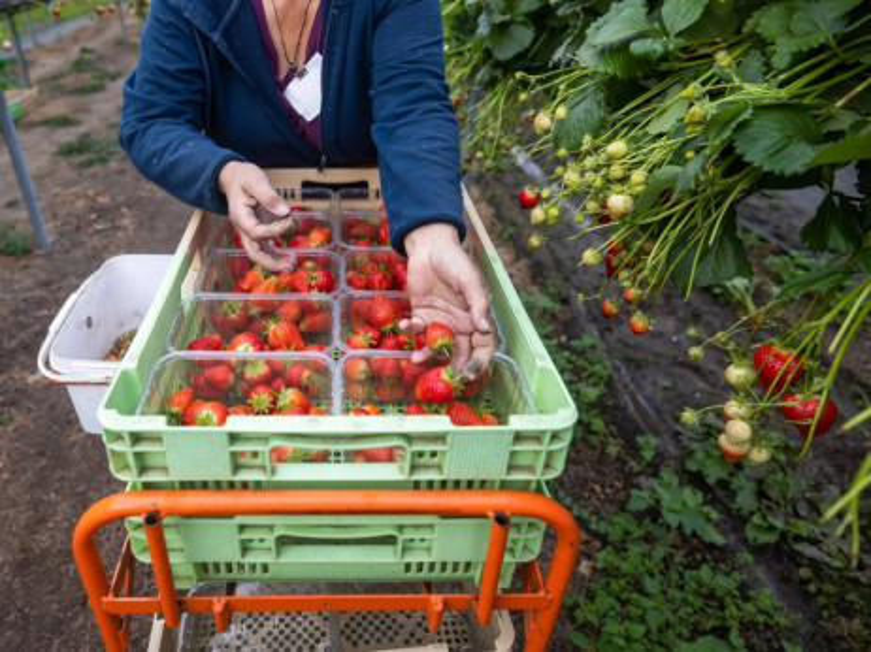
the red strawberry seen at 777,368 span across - 1.4 inches
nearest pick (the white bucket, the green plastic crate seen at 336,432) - the green plastic crate
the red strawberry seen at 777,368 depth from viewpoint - 29.5 inches
